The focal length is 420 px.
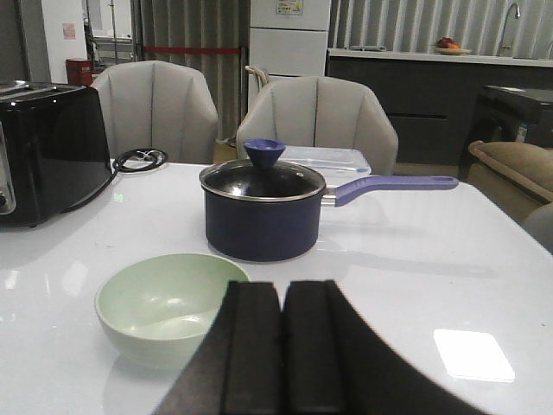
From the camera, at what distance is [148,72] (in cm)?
148.0

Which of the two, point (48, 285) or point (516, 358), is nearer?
point (516, 358)

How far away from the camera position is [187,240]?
595mm

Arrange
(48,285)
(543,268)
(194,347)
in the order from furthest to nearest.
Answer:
(543,268) > (48,285) > (194,347)

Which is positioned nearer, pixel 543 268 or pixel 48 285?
pixel 48 285

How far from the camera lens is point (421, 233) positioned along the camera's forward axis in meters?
0.660

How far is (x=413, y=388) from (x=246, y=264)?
0.478m

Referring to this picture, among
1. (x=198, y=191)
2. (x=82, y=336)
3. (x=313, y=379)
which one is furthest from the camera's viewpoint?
(x=198, y=191)

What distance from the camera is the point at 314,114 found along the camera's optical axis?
5.015 feet

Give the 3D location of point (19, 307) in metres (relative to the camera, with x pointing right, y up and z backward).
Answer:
(-0.259, -0.112, -0.437)

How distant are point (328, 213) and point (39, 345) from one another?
0.457 meters

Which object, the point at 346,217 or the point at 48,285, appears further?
the point at 346,217

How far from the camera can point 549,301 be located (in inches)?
19.75

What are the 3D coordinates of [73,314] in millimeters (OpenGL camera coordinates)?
(-202, -118, -433)

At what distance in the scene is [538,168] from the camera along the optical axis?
1.399 m

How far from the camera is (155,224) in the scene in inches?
24.99

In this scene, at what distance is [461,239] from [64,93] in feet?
2.127

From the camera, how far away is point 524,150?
1536 millimetres

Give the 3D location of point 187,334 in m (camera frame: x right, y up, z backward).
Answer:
(-0.084, -0.134, -0.418)

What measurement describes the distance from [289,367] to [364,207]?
2.251 feet

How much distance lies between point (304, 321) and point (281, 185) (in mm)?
473

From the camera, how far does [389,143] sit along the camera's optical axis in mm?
1369

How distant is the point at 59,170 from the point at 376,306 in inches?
19.51
